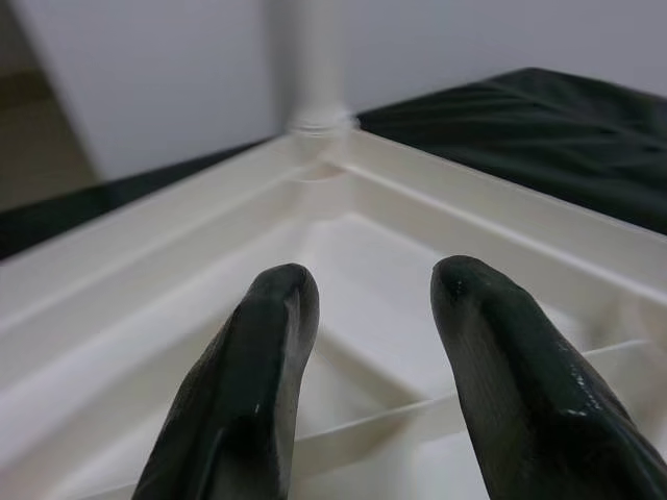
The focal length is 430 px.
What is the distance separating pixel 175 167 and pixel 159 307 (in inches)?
7.66

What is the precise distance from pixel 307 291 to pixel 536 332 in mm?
44

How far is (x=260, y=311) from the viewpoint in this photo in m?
0.07

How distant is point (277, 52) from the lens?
1.225ft

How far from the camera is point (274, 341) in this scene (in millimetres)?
66

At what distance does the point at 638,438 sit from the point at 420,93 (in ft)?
1.58

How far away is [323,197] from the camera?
12.54 inches

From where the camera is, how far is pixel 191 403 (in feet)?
0.20

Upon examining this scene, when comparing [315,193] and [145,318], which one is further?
[315,193]

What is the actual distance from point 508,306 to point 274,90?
1.184ft

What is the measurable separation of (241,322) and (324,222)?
241 mm

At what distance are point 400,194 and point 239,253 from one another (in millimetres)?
120

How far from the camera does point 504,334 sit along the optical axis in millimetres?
67

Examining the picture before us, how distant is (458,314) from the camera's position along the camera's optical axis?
0.08 m

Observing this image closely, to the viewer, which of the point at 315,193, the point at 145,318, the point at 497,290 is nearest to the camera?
the point at 497,290

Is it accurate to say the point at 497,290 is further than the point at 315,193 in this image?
No

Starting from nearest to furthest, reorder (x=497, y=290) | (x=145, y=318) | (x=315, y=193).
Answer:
1. (x=497, y=290)
2. (x=145, y=318)
3. (x=315, y=193)

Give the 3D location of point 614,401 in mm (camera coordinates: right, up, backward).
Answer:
(39, -21, -59)

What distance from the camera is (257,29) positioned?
0.36 meters

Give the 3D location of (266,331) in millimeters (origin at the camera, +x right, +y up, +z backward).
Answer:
(-11, -13, -68)

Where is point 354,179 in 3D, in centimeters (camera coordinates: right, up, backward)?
(1.3, 5.3, -32.4)

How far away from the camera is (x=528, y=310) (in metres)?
0.07
